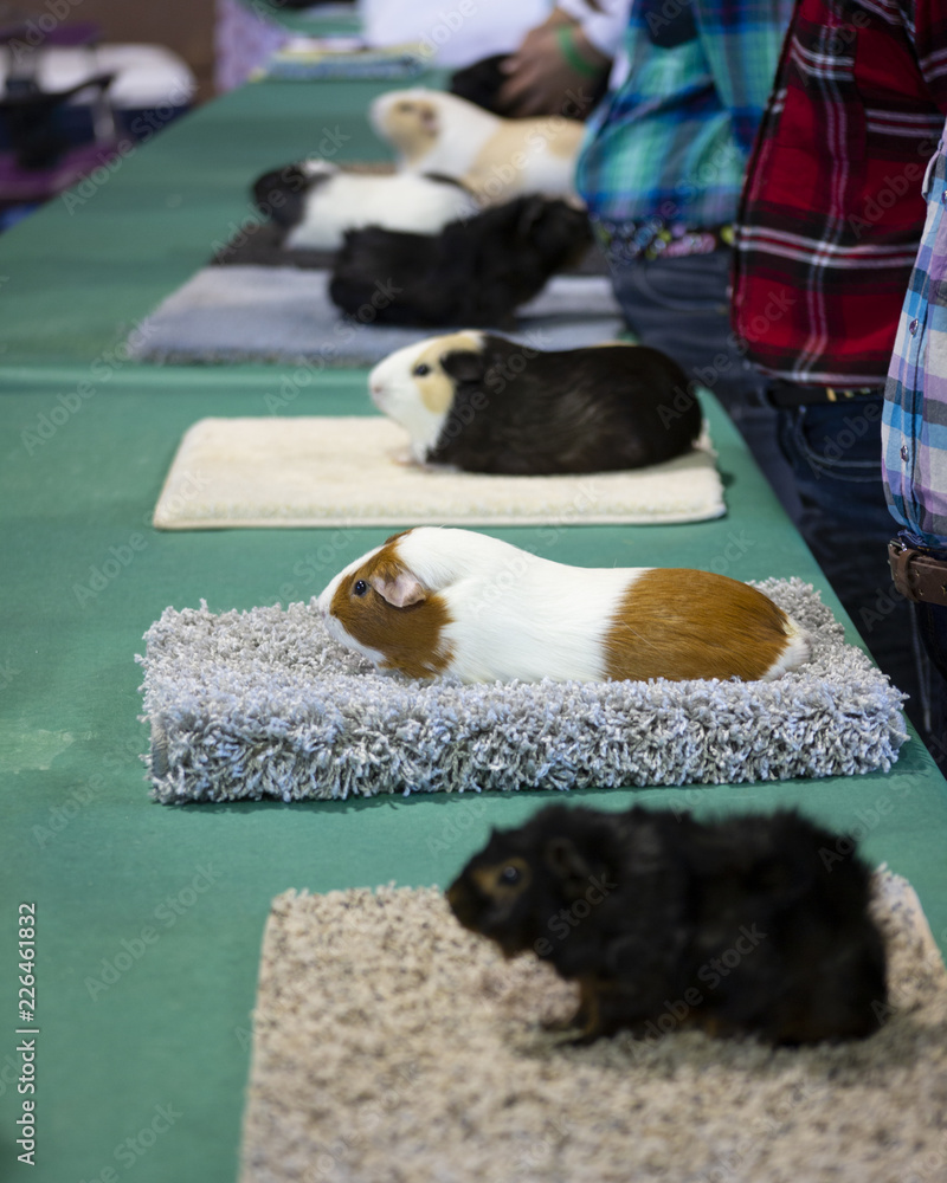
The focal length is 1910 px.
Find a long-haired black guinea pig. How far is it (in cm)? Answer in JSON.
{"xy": [685, 919], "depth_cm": 88.7}
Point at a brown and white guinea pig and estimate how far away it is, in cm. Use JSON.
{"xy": [548, 615], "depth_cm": 110.7}
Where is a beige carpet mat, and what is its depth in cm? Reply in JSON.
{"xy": [395, 486], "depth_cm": 146.1}
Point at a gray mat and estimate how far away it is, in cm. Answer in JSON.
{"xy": [482, 734], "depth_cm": 107.0}
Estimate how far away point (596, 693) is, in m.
1.075
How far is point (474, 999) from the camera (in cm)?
92.9
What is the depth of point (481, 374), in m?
1.447
